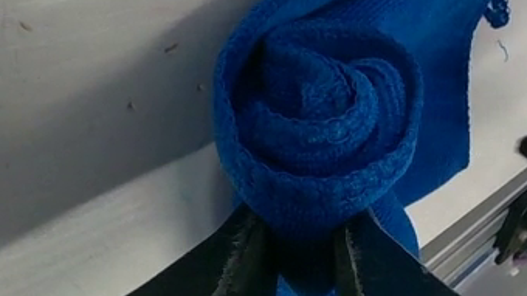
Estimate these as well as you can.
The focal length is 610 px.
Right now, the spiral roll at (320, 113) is 2.9 centimeters from the gripper tips.
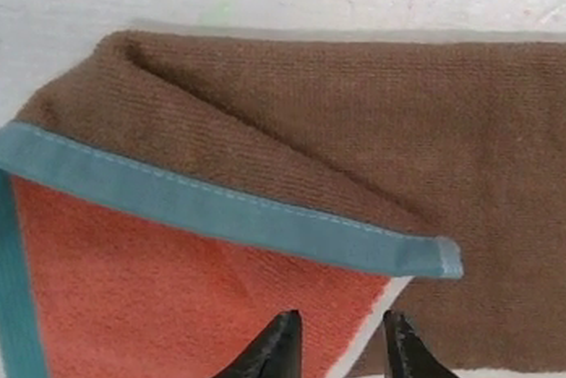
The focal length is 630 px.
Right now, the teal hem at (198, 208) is 5.6 centimeters from the gripper tips.
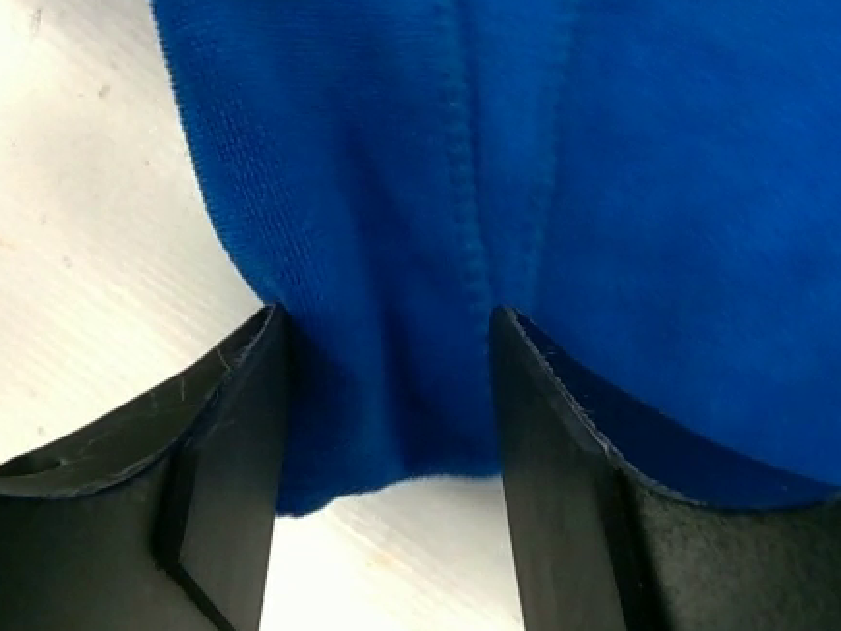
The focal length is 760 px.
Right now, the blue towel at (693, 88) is 7.7 centimeters from the gripper tips.
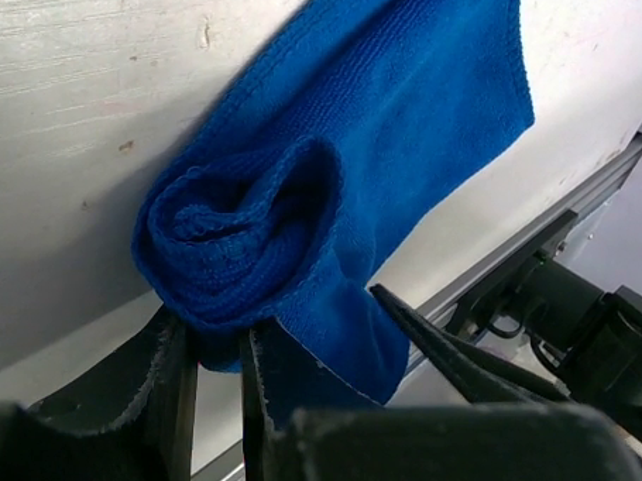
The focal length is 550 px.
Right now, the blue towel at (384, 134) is 7.4 centimeters from the gripper tips.
